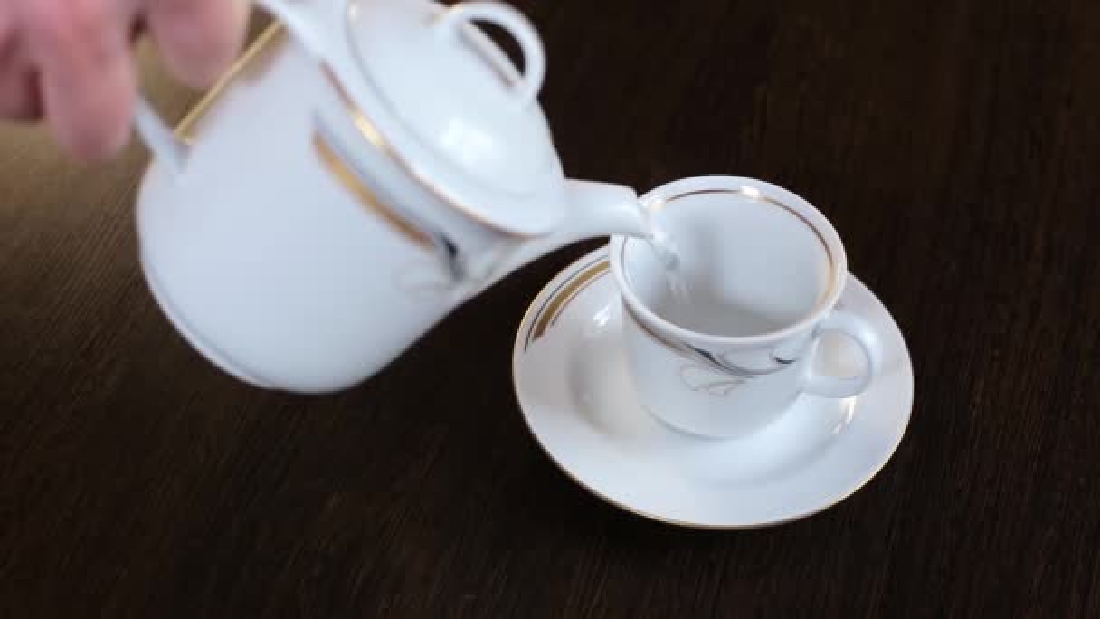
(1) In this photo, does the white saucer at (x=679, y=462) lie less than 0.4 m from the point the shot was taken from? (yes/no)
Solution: no
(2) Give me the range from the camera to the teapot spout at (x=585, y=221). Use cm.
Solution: Looks like 53.9 cm.
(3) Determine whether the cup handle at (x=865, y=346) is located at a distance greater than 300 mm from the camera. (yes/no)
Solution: yes
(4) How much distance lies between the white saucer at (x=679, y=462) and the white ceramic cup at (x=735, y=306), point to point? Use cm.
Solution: Somewhere around 7.3 cm.
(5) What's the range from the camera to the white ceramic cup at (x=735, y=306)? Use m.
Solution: Approximately 0.653 m.
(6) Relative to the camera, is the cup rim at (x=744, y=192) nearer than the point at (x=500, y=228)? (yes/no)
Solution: no
